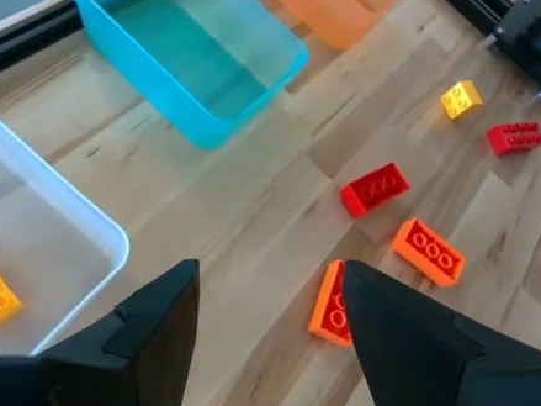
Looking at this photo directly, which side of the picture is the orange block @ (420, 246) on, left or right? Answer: right
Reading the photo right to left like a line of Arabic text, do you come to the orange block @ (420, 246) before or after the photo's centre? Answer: before
